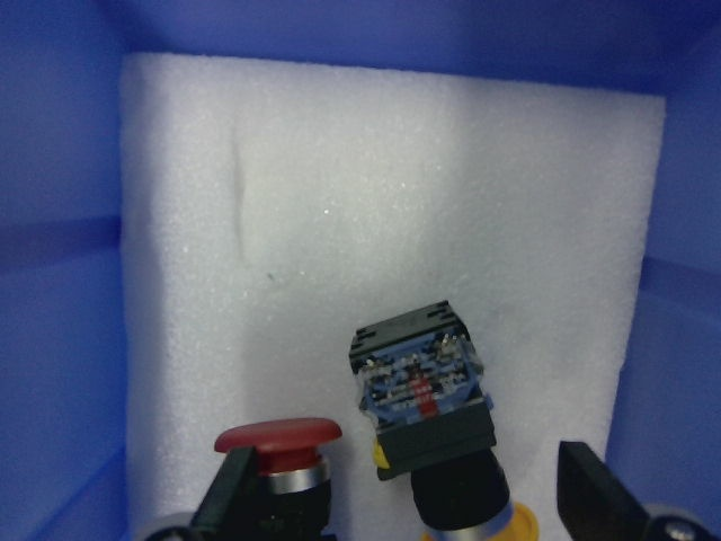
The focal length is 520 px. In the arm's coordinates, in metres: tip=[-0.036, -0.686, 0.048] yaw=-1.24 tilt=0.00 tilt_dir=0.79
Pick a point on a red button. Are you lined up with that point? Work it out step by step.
Red button: pixel (286, 442)
Spot straight below the gripper: (402, 451)
Error right in the image ≈ -0.038 m
Error up in the image ≈ 0.000 m
Image right, in the arm's axes = (cos(yaw), sin(yaw)) = (cos(-1.24), sin(-1.24)) = (0.325, -0.946)
Image up, in the arm's axes = (-sin(yaw), cos(yaw)) = (0.946, 0.325)
Move = error right × image right + error up × image up = -0.038 × (0.325, -0.946) + 0.000 × (0.946, 0.325) = (-0.012, 0.036) m
Target = tip + move = (-0.036, -0.686) + (-0.012, 0.036) = (-0.048, -0.650) m
Length of the move = √((-0.012)² + 0.036²) = 0.038 m
Lined up (within 0.02 m)? 0.038 ≥ 0.02, so no
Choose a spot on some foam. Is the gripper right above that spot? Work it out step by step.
Foam: pixel (309, 203)
Spot straight below the gripper: (402, 451)
Error right in the image ≈ -0.031 m
Error up in the image ≈ 0.080 m
Image right, in the arm's axes = (cos(yaw), sin(yaw)) = (cos(-1.24), sin(-1.24)) = (0.325, -0.946)
Image up, in the arm's axes = (-sin(yaw), cos(yaw)) = (0.946, 0.325)
Move = error right × image right + error up × image up = -0.031 × (0.325, -0.946) + 0.080 × (0.946, 0.325) = (0.066, 0.055) m
Target = tip + move = (-0.036, -0.686) + (0.066, 0.055) = (0.030, -0.631) m
Length of the move = √(0.066² + 0.055²) = 0.086 m
Lined up (within 0.02 m)? 0.086 ≥ 0.02, so no
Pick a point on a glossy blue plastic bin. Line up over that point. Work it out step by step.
Glossy blue plastic bin: pixel (63, 47)
Spot straight below the gripper: (402, 451)
Error right in the image ≈ -0.098 m
Error up in the image ≈ 0.126 m
Image right, in the arm's axes = (cos(yaw), sin(yaw)) = (cos(-1.24), sin(-1.24)) = (0.325, -0.946)
Image up, in the arm's axes = (-sin(yaw), cos(yaw)) = (0.946, 0.325)
Move = error right × image right + error up × image up = -0.098 × (0.325, -0.946) + 0.126 × (0.946, 0.325) = (0.087, 0.134) m
Target = tip + move = (-0.036, -0.686) + (0.087, 0.134) = (0.051, -0.552) m
Length of the move = √(0.087² + 0.134²) = 0.160 m
Lined up before moving (within 0.02 m)? 0.160 ≥ 0.02, so no
